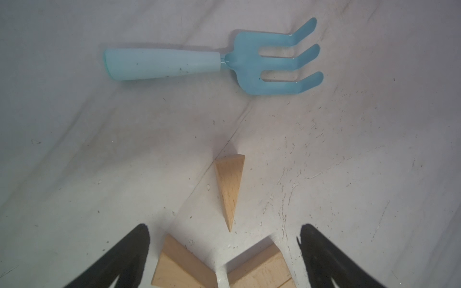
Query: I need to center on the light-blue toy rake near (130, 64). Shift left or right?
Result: Left
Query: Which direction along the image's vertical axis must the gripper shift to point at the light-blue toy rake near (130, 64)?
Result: Up
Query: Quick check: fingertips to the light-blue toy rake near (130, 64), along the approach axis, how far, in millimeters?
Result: 95 mm
